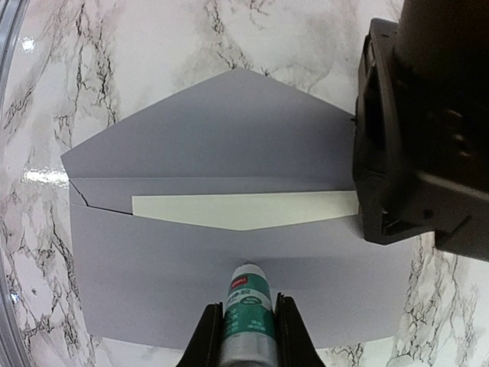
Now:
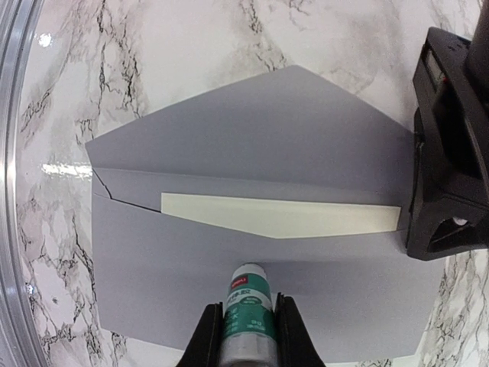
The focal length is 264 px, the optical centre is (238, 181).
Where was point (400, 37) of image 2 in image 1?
[356, 33]
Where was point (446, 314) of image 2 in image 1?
[416, 299]
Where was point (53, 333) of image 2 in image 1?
[33, 325]
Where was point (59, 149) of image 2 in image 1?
[39, 144]
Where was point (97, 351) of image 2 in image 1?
[74, 341]
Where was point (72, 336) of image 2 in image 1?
[51, 327]
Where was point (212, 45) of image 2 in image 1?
[178, 45]
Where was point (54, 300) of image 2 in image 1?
[33, 291]
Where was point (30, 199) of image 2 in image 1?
[12, 192]
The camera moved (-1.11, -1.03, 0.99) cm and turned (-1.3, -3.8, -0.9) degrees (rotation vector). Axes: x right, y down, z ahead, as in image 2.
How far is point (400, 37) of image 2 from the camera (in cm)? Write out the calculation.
Same point in image 1: (356, 33)
Lens distortion: too large to triangulate
Estimated depth ≈ 12.0 cm
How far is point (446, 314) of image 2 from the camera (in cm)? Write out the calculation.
Same point in image 1: (416, 299)
Lens distortion: too large to triangulate
Estimated depth ≈ 12.5 cm
